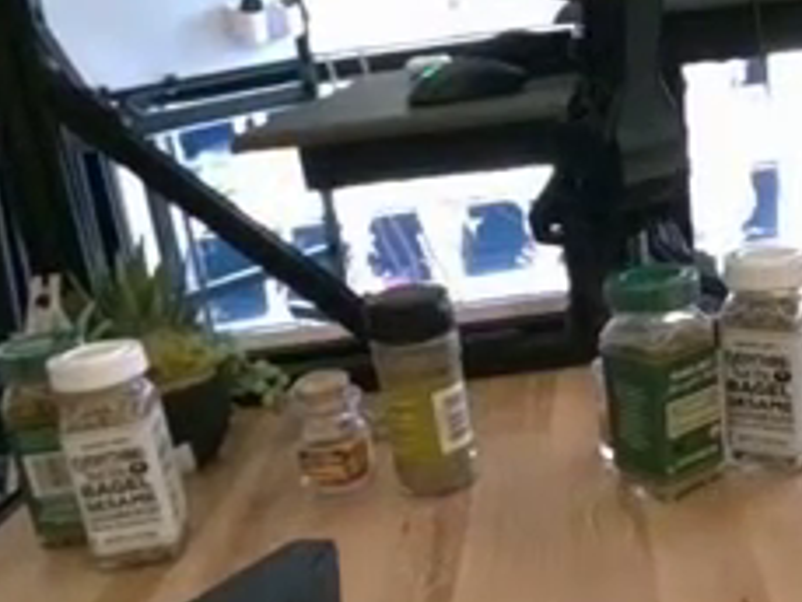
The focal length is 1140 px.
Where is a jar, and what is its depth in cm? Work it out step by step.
Location: (113, 435)
Endpoints: (92, 344), (146, 561)
Span in the image = √((146 - 92)² + (561 - 344)²) = 224 px
Actual span ≈ 11.1 cm
Depth = focal length · actual span / span in the image = 1140 · 11.1 / 224 = 56.5 cm
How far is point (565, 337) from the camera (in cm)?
78.0
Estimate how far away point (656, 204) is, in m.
0.720
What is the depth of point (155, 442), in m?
0.558
